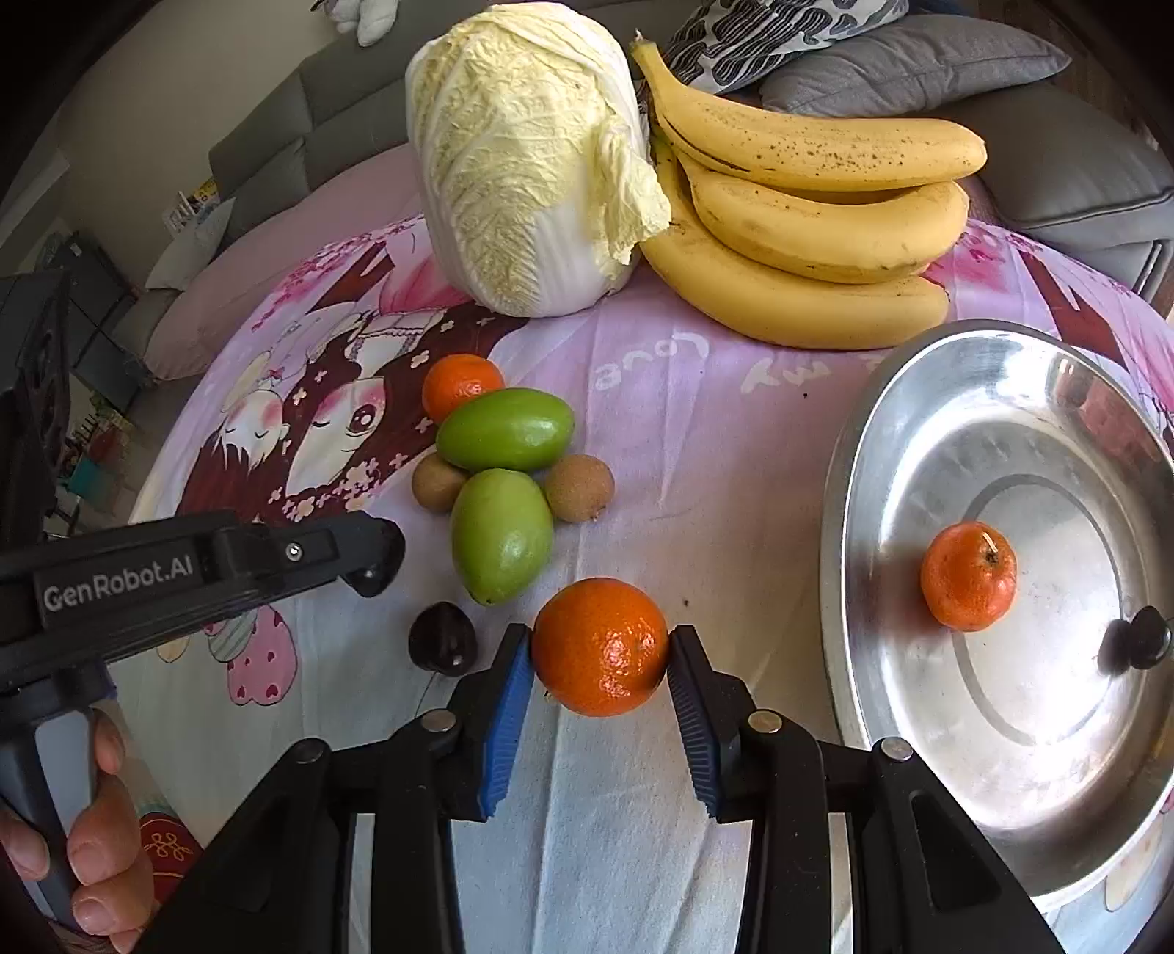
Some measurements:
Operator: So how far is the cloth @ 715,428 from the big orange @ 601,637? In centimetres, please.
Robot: 11 centimetres
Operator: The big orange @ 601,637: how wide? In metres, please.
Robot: 0.03 metres
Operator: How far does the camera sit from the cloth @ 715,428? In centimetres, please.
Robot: 18 centimetres
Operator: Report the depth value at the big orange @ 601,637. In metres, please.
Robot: 0.11 metres
